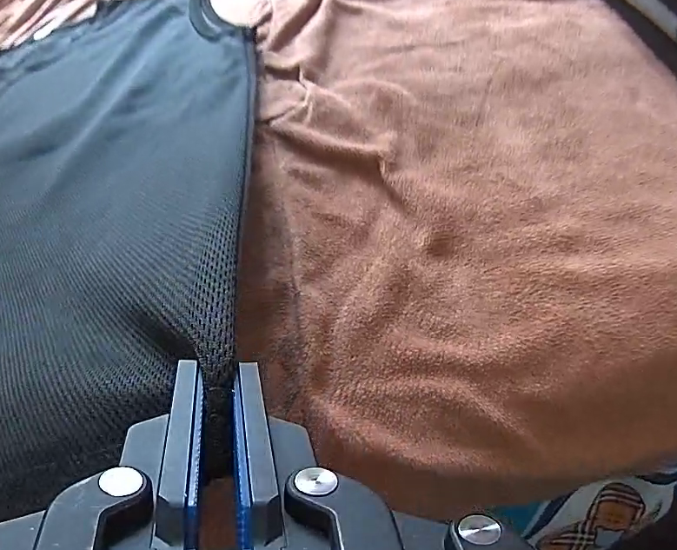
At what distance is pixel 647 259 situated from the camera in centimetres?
24.1

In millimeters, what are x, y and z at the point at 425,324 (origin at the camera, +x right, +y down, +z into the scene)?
(39, 22, 242)

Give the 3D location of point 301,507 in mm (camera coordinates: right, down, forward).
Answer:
(-5, 37, 82)

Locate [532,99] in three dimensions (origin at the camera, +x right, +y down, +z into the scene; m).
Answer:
(0.130, -0.109, 0.328)

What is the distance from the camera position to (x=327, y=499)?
82 millimetres

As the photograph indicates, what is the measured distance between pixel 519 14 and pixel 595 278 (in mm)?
261

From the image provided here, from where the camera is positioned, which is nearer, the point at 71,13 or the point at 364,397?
the point at 364,397

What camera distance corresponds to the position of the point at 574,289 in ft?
0.790

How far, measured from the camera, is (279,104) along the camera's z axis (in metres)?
0.370

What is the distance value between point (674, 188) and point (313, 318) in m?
0.213

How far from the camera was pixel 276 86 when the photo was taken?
385 millimetres

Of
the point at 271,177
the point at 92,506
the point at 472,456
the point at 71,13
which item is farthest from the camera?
the point at 71,13

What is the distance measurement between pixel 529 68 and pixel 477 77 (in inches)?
1.58

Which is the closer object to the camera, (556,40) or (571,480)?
(571,480)

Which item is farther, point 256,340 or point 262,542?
point 256,340

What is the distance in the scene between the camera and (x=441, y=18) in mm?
411

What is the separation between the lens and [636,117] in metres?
0.301

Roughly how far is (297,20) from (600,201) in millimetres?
303

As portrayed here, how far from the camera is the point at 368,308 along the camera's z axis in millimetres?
252

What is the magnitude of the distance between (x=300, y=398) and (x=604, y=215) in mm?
178

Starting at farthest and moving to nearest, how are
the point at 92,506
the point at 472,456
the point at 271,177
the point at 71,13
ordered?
the point at 71,13
the point at 271,177
the point at 472,456
the point at 92,506

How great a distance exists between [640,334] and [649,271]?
0.035 m

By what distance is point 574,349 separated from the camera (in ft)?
0.734
